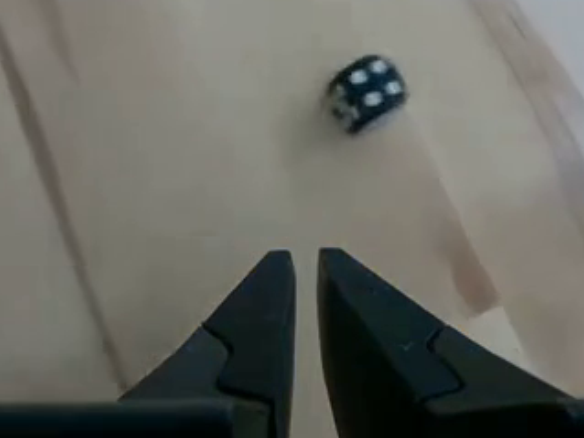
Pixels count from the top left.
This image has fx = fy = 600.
### Measure how far the point at <88, 341> and the small black white-pipped die near <365, 94> are from each other.
A: 49 millimeters
B: 80 millimeters
B

### Tell me how far into the scene the small black white-pipped die near <365, 94> sits, measured from the camera.
A: 135 millimeters
B: 270 millimeters
A

### Give me the direct distance from the point at <72, 420> to the point at <348, 268>.
A: 14 millimeters
B: 31 millimeters
C: 7 millimeters
D: 68 millimeters
D

### Guess how far the point at <88, 341> is from the lens.
A: 122 millimeters
B: 59 millimeters
A

